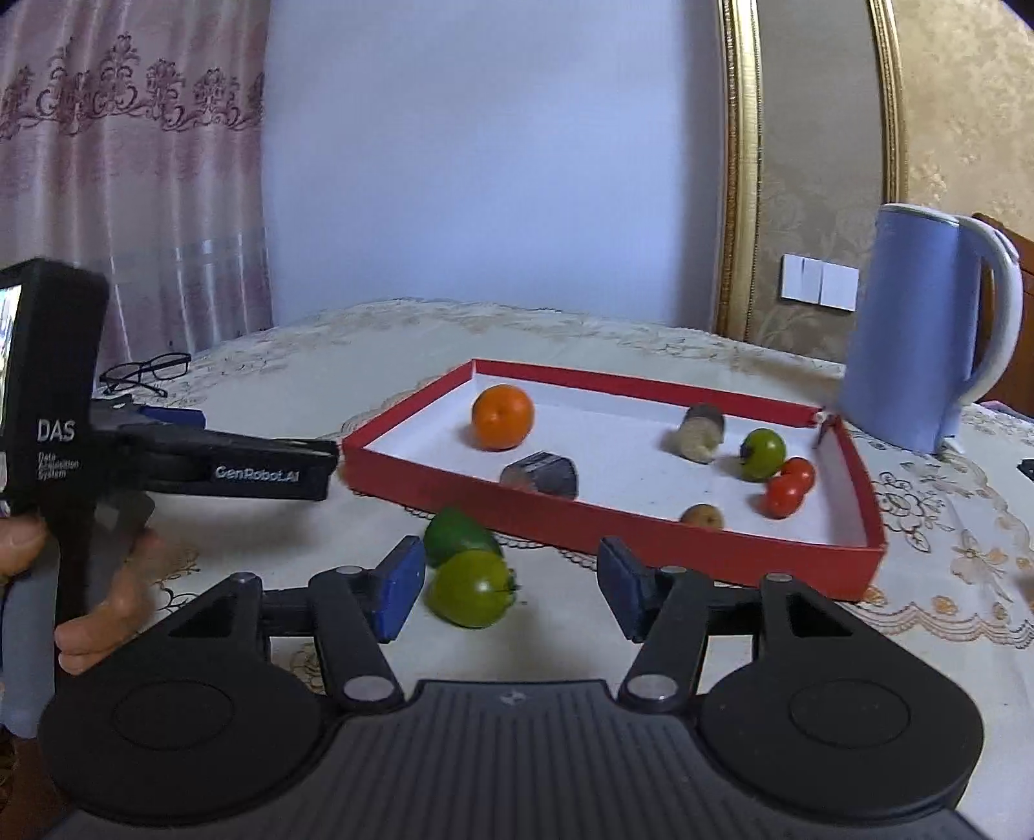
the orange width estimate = 0.04 m
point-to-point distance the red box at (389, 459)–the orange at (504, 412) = 0.09 m
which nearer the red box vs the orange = the red box
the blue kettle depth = 0.34 m
